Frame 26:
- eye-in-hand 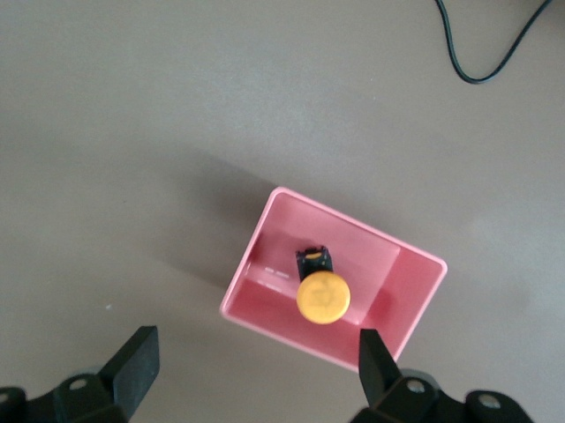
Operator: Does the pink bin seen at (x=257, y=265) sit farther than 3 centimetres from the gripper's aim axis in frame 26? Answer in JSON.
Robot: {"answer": false}
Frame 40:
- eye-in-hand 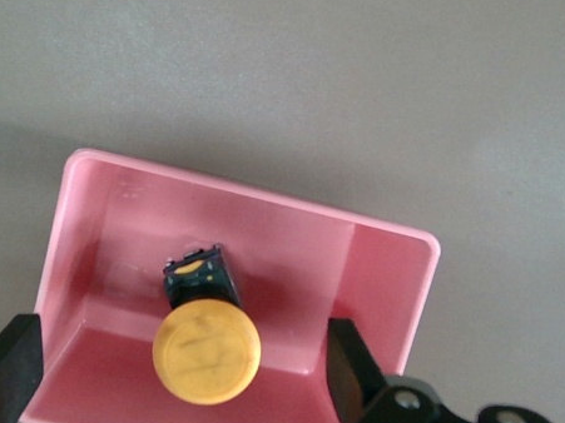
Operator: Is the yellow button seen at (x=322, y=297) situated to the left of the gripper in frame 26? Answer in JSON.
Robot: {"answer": false}
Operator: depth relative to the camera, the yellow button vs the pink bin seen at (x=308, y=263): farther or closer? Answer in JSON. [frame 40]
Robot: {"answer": "closer"}
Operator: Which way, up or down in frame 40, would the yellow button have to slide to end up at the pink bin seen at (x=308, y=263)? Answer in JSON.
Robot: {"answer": "up"}
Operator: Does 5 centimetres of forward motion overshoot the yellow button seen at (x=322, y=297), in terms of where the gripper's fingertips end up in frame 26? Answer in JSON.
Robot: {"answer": false}
